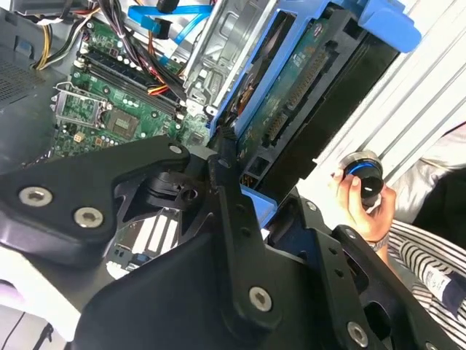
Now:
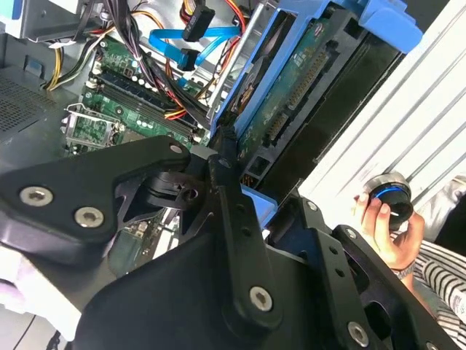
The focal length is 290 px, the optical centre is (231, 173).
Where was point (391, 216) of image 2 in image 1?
[363, 190]
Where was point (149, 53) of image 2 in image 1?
[132, 32]
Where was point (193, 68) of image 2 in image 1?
[167, 39]
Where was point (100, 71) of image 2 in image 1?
[87, 51]
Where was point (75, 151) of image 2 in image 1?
[64, 129]
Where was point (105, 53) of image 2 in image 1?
[91, 34]
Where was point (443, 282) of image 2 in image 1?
[417, 259]
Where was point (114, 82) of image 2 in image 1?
[101, 61]
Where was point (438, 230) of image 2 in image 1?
[415, 214]
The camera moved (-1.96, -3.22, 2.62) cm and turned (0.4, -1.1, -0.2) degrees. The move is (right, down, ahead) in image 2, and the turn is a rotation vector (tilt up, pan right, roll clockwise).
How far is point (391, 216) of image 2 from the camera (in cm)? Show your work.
Same point in image 1: (363, 190)
Lens distortion: small
Without the rotation = (363, 190) rotated by (-0.4, 1.1, 0.2) degrees = (370, 193)
Shift in y = 193 - 216 = -23 px
Pixels from centre = 193 - 173 = 20 px
Depth = (focal length * move down - pixels from centre * move ahead) / shift = (290 * (-3.22) - 20 * 2.62) / (-23) = (-933.8 - 52.4) / (-23) = -986.2 / (-23) = 42.9 cm
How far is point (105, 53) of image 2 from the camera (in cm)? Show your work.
Same point in image 1: (91, 34)
Lens distortion: small
Without the rotation = (91, 34) rotated by (-0.4, 1.1, 0.2) degrees = (99, 37)
Shift in y = 37 - 53 = -16 px
Pixels from centre = 37 - 173 = -136 px
Depth = (focal length * move down - pixels from centre * move ahead) / shift = (290 * (-3.22) - (-136) * 2.62) / (-16) = (-933.8 - (-356.32)) / (-16) = -577.48 / (-16) = 36.1 cm
